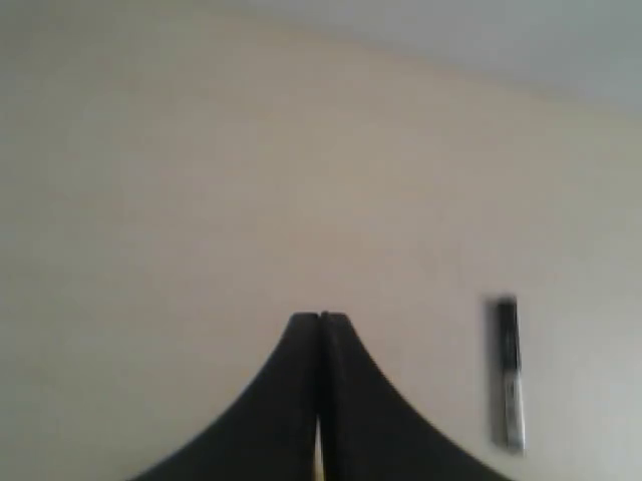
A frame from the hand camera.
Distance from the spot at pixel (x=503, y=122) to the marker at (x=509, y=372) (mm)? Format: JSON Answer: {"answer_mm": 278}
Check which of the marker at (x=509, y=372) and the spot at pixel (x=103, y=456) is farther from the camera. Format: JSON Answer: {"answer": "marker at (x=509, y=372)"}
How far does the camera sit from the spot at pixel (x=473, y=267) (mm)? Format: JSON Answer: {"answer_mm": 482}
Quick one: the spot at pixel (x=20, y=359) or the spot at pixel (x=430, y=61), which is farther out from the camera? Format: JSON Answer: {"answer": "spot at pixel (x=430, y=61)"}
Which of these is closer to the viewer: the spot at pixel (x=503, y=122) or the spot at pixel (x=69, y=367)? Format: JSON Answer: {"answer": "spot at pixel (x=69, y=367)"}
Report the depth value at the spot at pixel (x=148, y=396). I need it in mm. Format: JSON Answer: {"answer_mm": 363}
